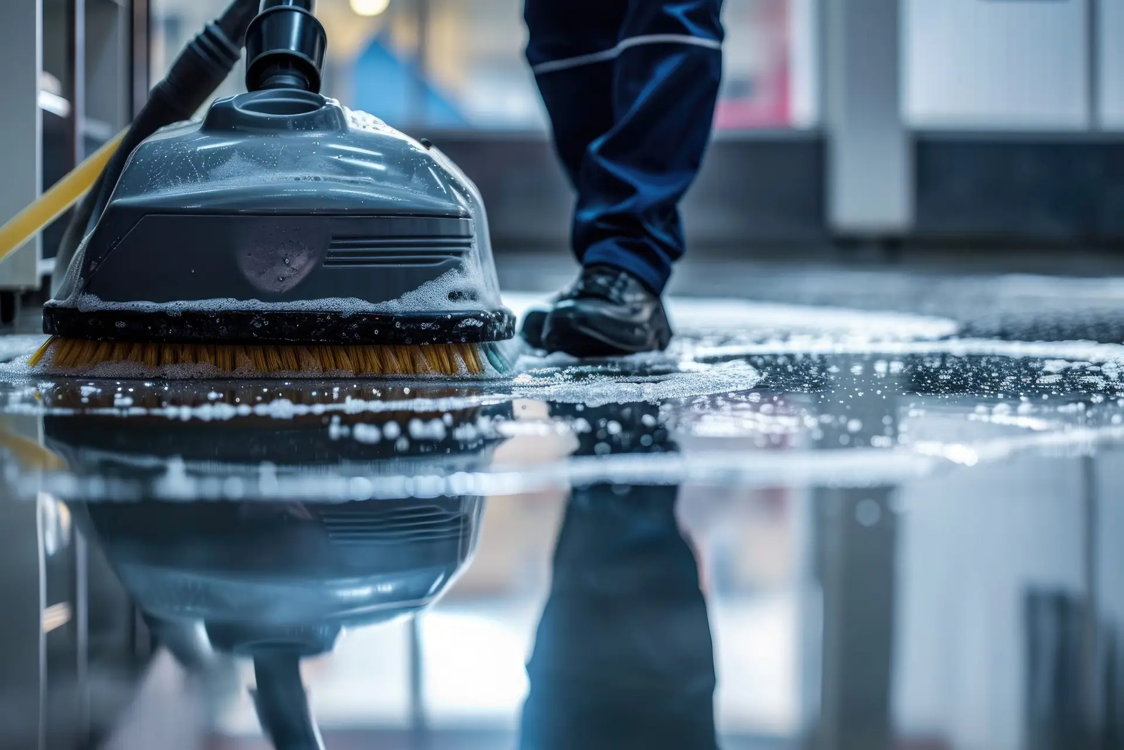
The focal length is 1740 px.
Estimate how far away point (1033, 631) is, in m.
1.009
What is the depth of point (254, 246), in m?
1.595
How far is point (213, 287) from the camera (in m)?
1.588
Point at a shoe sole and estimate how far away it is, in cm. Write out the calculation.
Position in the image: (596, 340)
Edges: (543, 336), (667, 345)
Apparent span = sqrt((667 - 543)**2 + (345 - 336)**2) = 124 px
Actual span ~ 13.4 cm
Depth = focal length * actual span / apparent span = 1740 * 13.4 / 124 = 188.0 cm
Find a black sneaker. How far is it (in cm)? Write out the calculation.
Position in the image: (602, 317)
Edges: (523, 324), (665, 313)
Apparent span = sqrt((665 - 523)**2 + (324 - 313)**2) = 142 px
Actual span ~ 15.7 cm
Depth = focal length * actual span / apparent span = 1740 * 15.7 / 142 = 192.4 cm
